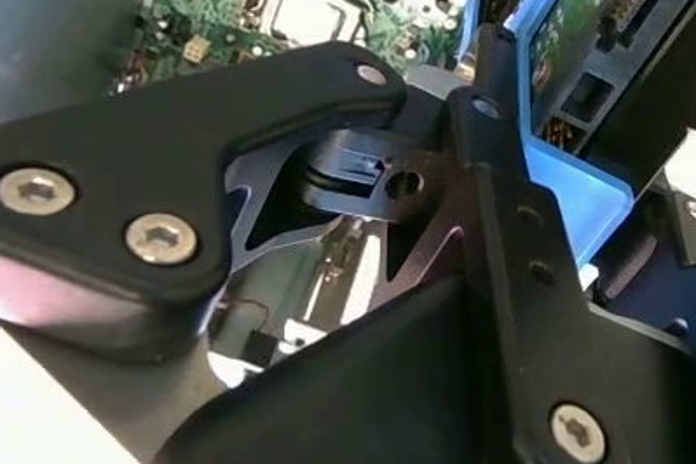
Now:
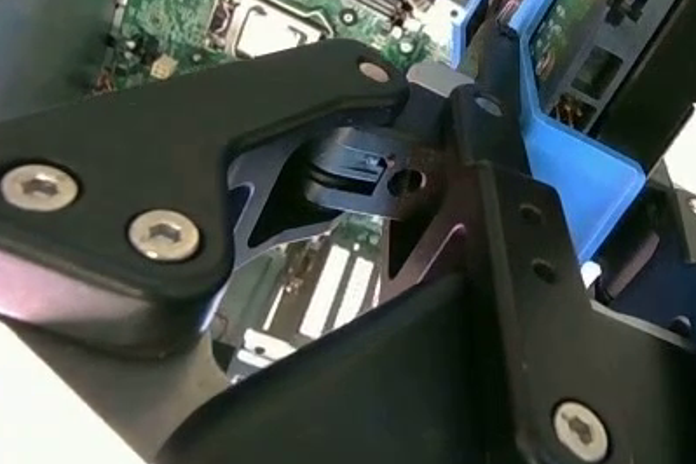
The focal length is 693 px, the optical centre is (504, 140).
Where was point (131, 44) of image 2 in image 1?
[163, 24]
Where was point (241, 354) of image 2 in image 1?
[282, 346]
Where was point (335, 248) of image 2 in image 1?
[371, 238]
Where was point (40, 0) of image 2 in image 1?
out of view
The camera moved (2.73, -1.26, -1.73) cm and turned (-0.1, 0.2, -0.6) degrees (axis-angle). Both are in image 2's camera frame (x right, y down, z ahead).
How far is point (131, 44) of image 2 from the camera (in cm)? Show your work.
In image 1: (163, 24)
Lens distortion: small
Without the rotation = (163, 24) rotated by (0.1, -0.2, 0.6) degrees = (161, 19)
Disparity in x = 161 - 131 = 30 px
Pixels from centre = 161 - 504 = -343 px
Depth = (focal length * move right - pixels from centre * move ahead) / disparity = (693 * 2.73 - (-343) * (-1.73)) / 30 = (1891.89 - 593.39) / 30 = 1298.5 / 30 = 43.3 cm
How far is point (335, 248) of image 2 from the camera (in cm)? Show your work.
In image 1: (371, 238)
Lens distortion: small
Without the rotation = (371, 238) rotated by (0.1, -0.2, 0.6) degrees = (368, 235)
Disparity in x = 368 - 335 = 33 px
Pixels from centre = 368 - 504 = -136 px
Depth = (focal length * move right - pixels from centre * move ahead) / disparity = (693 * 2.73 - (-136) * (-1.73)) / 33 = (1891.89 - 235.28) / 33 = 1656.61 / 33 = 50.2 cm
